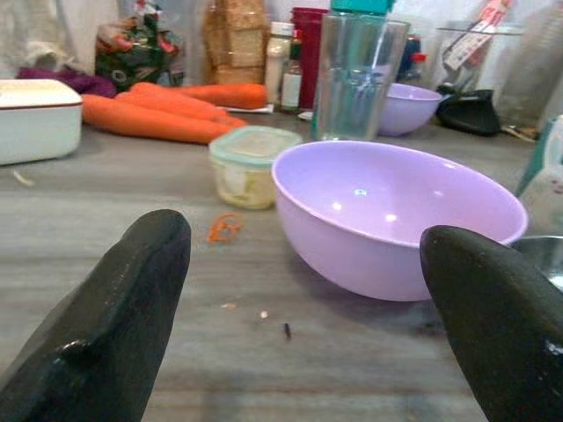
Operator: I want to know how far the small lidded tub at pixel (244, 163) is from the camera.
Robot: around 28.3 centimetres
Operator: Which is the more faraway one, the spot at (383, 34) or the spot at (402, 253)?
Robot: the spot at (383, 34)
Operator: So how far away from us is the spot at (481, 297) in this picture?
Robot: around 7.5 centimetres
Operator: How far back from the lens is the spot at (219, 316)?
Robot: around 19.3 centimetres
